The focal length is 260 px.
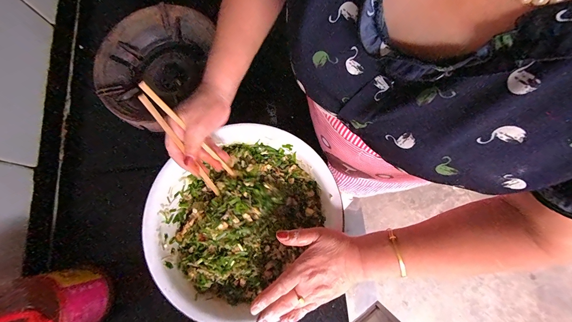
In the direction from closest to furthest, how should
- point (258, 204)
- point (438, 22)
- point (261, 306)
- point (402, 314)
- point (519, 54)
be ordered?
point (519, 54) < point (438, 22) < point (261, 306) < point (258, 204) < point (402, 314)

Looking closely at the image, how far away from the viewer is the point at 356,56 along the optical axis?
0.218m

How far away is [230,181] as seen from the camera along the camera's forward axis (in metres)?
0.411

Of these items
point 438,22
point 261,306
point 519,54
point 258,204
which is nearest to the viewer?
point 519,54

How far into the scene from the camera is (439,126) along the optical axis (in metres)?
0.199

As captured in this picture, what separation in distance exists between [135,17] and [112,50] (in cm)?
7.7

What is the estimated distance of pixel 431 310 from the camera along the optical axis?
109.9 cm

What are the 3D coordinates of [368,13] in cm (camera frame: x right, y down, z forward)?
(5.8, -10.5, 18.5)

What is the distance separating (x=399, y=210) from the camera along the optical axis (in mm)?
1225

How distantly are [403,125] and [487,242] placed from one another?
0.567ft

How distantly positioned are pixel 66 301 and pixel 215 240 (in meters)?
0.217

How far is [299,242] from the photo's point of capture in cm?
33.6

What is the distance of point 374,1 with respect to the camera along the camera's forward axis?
0.602 ft

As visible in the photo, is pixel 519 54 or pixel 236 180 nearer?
pixel 519 54

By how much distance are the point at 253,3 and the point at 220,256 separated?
359mm

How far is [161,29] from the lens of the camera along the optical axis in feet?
1.660

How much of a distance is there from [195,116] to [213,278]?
0.247 m

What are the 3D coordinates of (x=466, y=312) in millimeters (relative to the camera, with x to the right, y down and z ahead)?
(745, 624, 1079)

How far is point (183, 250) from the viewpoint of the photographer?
425 millimetres

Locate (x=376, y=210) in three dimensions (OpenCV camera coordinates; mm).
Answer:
(425, 234, 1230)

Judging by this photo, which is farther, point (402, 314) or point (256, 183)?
point (402, 314)

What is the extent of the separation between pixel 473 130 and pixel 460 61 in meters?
0.050

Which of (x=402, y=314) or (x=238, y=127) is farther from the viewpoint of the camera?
(x=402, y=314)
